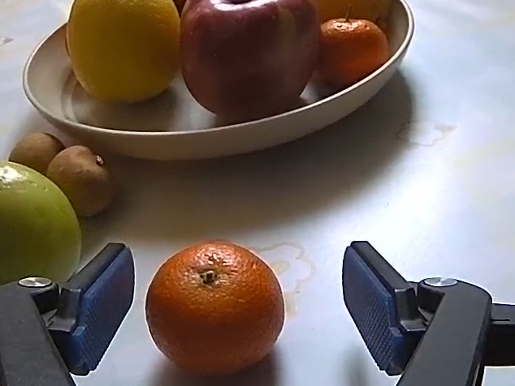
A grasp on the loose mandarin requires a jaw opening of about 0.04 m.
